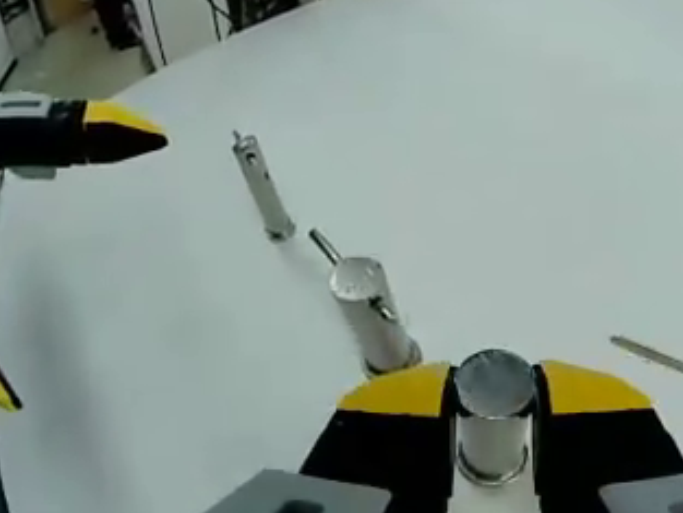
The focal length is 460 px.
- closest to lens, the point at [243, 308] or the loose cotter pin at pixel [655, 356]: the loose cotter pin at pixel [655, 356]
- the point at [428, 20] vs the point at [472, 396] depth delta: 12.6 in
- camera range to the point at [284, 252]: 10.2 in
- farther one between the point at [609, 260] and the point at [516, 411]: the point at [609, 260]
